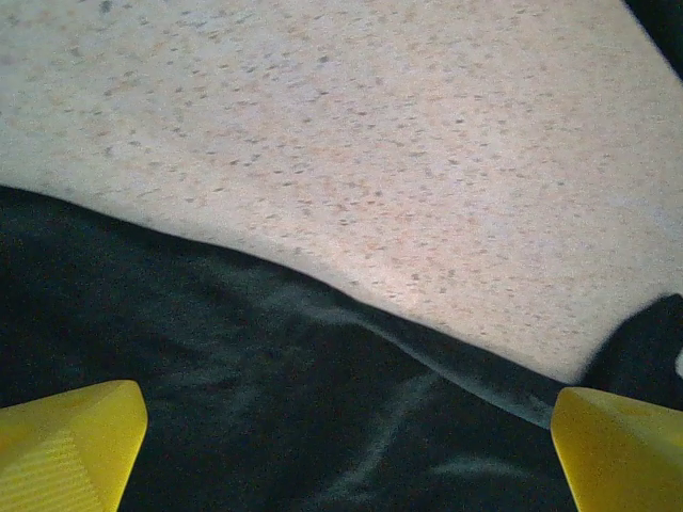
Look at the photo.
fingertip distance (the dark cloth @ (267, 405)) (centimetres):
11.5
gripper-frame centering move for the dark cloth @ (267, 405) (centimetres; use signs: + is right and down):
(-3.8, 8.0)
